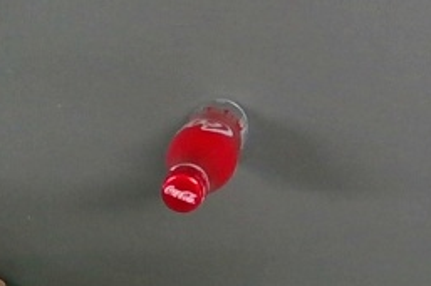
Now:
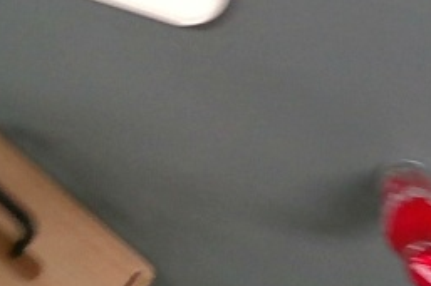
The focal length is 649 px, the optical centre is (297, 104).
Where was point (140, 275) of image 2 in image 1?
out of view
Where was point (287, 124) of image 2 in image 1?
[83, 100]
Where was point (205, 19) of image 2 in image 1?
out of view
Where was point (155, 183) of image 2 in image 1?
out of view
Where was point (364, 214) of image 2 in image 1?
hidden
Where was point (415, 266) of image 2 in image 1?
[173, 193]
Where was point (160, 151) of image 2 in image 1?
out of view
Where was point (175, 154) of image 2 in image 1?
out of view
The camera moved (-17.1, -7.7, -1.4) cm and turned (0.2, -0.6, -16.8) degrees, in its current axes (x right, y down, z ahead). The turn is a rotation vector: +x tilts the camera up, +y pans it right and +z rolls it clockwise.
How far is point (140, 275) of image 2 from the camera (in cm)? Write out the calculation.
Same point in image 1: out of view, so can't triangulate
Estimated depth ~ 61.3 cm
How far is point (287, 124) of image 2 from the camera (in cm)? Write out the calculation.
Same point in image 1: (83, 100)
Lens distortion: small
Without the rotation = (83, 100) rotated by (-0.2, 0.6, 16.8) degrees = (100, 42)
Parallax in x = 100 - 287 = -187 px
Pixels from centre = 100 - 297 = -197 px
Depth = (focal length * move right - pixels from centre * move ahead) / parallax = (649 * (-17.1) - (-197) * (-1.4)) / (-187) = (-11097.9 - 275.8) / (-187) = -11373.7 / (-187) = 60.8 cm
